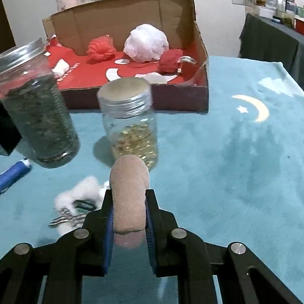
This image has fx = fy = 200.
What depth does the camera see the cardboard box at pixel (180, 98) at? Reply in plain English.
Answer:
The range from the camera to the cardboard box at pixel (180, 98) is 8.5 in.
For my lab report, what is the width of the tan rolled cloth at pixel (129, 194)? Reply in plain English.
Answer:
From the image, the width of the tan rolled cloth at pixel (129, 194) is estimated at 0.7 in.
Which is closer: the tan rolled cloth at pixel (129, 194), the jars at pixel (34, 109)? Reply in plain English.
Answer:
Of the jars at pixel (34, 109) and the tan rolled cloth at pixel (129, 194), the one nearer the lens is the tan rolled cloth.
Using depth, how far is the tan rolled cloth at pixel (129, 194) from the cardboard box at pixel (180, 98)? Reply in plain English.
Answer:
The Euclidean distance from the tan rolled cloth at pixel (129, 194) to the cardboard box at pixel (180, 98) measures 6.1 in.
